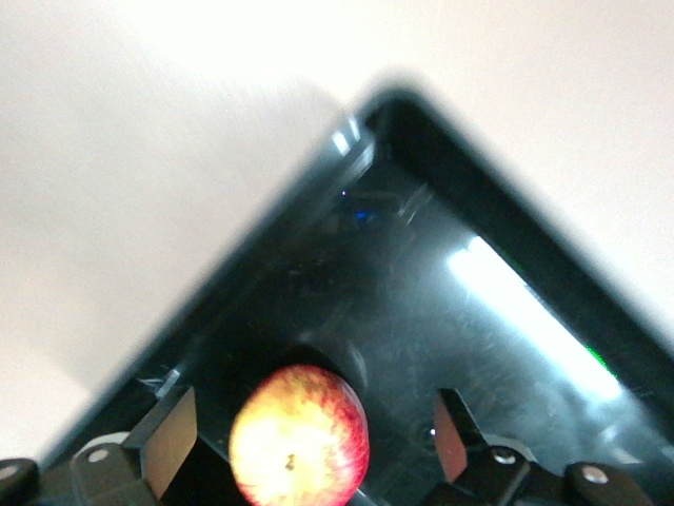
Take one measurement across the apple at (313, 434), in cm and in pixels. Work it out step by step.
Physical span ~ 7.1 cm
Endpoints: (230, 434), (368, 434)
Span in the image = 368 - 230 = 138 px
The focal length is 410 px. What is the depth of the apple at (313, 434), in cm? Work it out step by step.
Depth = focal length * physical span / span in the image = 410 * 7.1 / 138 = 21.1 cm
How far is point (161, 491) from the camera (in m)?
0.124
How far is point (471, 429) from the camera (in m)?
0.120
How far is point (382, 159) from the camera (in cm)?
24.0
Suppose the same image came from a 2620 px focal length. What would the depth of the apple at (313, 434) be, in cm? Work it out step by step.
Depth = focal length * physical span / span in the image = 2620 * 7.1 / 138 = 134.8 cm
